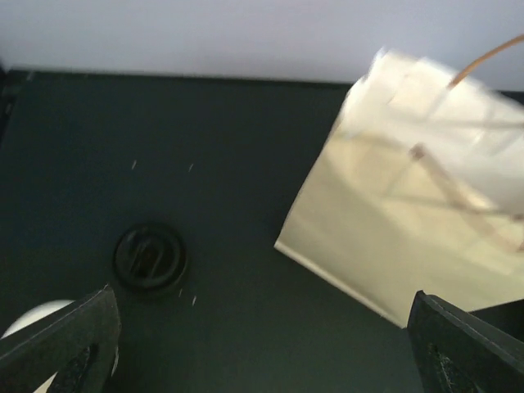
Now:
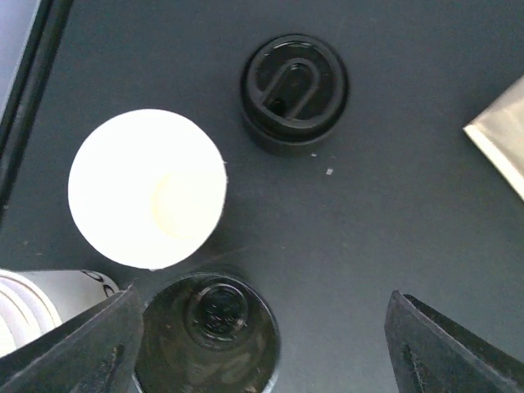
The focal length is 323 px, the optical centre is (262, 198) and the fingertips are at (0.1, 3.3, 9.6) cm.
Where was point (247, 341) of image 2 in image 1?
out of view
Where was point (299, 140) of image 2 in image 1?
[160, 290]
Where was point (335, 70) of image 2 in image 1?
[169, 239]
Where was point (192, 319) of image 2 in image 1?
out of view
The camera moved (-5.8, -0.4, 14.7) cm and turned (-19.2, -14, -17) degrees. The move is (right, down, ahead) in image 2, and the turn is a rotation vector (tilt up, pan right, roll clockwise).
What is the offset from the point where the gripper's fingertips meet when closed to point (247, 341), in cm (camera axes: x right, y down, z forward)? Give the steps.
Same point in image 1: out of view, so can't triangulate
Depth by eye ≈ 25.9 cm
Right of the camera = (x − centre x) × depth / focal length = (247 − 262) × 25.9 / 323 = -1.2 cm
Down from the camera = (y − centre y) × depth / focal length = (341 − 198) × 25.9 / 323 = 11.5 cm
Offset = (right, down, depth) − fingertips = (-1.2, 11.5, 25.9) − (0.1, 3.3, 9.6) = (-1.3, 8.2, 16.3) cm
Is that point where the fingertips would close? no
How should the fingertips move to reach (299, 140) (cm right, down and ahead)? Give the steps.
Same point in image 1: (160, 290)
Lens distortion: small
Corrected for the turn = (160, 290) rotated by (19.2, 14, 17) degrees = (238, 159)
Disparity in x = 238 − 299 = -61 px
Pixels from centre = 238 − 262 = -24 px
Depth = (focal length × move right − pixels from centre × move ahead) / disparity = (323 × (-5.8) − (-24) × 14.7) / (-61) = (-1873.4 − (-352.8)) / (-61) = -1520.6 / (-61) = 24.9 cm
Right of the camera = (x − centre x) × depth / focal length = (299 − 262) × 24.9 / 323 = 2.9 cm
Down from the camera = (y − centre y) × depth / focal length = (140 − 198) × 24.9 / 323 = -4.5 cm
Offset = (right, down, depth) − fingertips = (2.9, -4.5, 24.9) − (0.1, 3.3, 9.6) = (2.8, -7.8, 15.3) cm
Is that point where the fingertips would close? no
